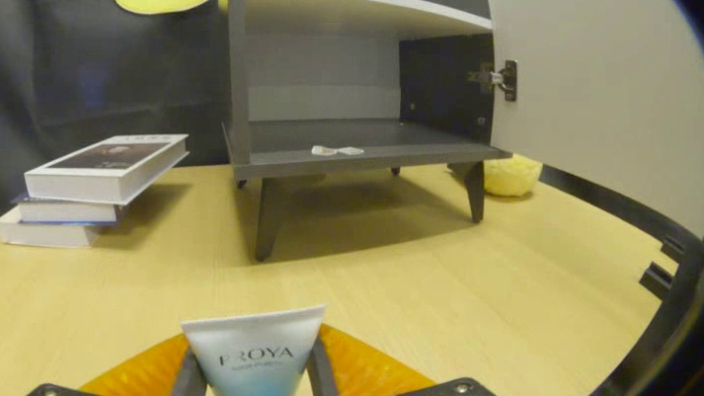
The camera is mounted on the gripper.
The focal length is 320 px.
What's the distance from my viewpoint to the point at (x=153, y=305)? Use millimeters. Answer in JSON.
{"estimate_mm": 263}
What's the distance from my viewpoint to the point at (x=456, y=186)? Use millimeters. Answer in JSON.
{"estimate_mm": 654}
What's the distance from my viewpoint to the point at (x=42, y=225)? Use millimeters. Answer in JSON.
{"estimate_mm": 284}
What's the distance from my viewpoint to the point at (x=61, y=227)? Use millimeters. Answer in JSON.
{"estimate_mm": 300}
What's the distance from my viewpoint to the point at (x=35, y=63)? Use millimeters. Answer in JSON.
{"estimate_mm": 401}
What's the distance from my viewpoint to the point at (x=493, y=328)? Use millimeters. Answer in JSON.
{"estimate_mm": 278}
